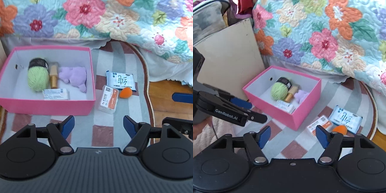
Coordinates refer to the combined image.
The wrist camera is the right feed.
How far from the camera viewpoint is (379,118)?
0.31m

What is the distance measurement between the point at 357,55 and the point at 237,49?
474mm

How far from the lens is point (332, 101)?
1.543 ft

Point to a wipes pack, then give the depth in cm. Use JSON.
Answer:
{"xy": [346, 117], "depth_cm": 38.4}

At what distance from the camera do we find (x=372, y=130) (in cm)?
31.2

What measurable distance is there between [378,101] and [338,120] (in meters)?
0.18

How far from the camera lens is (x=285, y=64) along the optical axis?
57.2 cm

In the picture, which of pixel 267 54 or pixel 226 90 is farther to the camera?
pixel 267 54

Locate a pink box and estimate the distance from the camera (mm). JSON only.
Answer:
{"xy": [306, 112], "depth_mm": 419}

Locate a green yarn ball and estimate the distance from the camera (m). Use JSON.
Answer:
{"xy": [278, 90], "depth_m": 0.494}

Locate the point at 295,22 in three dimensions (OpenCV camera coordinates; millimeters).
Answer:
(25, -351, 438)

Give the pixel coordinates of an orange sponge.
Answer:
(339, 129)

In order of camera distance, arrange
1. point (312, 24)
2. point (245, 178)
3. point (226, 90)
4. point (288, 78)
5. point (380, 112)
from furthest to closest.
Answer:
point (288, 78), point (226, 90), point (312, 24), point (380, 112), point (245, 178)

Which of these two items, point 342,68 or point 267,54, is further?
point 267,54

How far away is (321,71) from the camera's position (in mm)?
495

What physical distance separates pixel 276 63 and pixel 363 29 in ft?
1.56

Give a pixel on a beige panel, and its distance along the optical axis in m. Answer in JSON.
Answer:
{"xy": [230, 59], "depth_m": 0.417}

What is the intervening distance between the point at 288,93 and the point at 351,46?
0.34 m

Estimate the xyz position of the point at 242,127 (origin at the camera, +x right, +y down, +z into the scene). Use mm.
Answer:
(-212, 140, 457)

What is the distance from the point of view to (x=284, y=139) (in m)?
0.39

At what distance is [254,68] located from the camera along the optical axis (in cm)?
53.3

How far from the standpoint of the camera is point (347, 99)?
1.459 feet

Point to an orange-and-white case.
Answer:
(320, 123)
